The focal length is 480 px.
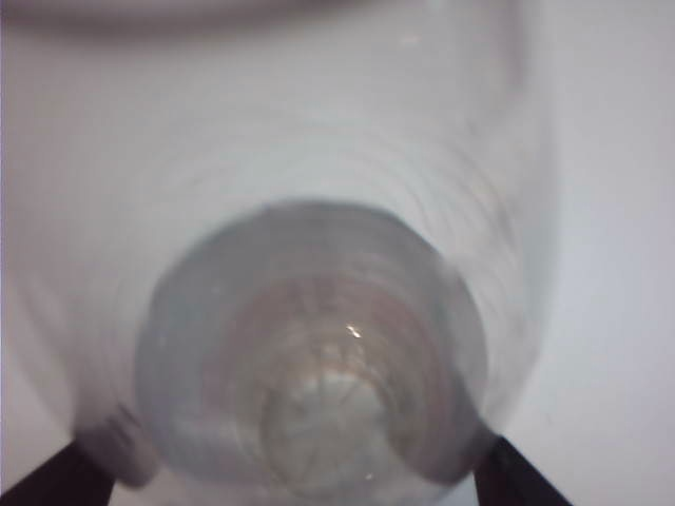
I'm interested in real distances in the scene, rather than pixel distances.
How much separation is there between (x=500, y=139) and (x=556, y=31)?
102 millimetres

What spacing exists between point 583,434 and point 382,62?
0.233 m

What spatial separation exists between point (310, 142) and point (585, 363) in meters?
0.179

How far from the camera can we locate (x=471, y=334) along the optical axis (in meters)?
0.223

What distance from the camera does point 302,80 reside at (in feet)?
0.969

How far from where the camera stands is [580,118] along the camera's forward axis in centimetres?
28.2

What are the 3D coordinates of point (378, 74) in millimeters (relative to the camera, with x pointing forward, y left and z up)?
(298, -21, 110)

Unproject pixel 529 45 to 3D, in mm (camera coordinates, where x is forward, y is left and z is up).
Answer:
(309, -119, 132)

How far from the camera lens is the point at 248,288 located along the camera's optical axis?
0.234 m

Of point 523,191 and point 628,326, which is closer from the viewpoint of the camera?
point 628,326

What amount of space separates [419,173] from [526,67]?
0.108 metres

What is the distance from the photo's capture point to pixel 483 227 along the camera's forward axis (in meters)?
0.249

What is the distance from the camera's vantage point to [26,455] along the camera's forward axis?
0.202 metres

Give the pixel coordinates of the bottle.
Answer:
[317, 358]

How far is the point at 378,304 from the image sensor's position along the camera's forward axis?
228mm

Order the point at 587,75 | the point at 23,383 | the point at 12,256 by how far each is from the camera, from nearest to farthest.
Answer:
the point at 23,383 → the point at 12,256 → the point at 587,75

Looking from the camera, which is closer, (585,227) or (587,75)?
(585,227)

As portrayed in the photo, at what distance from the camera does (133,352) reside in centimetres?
22.2
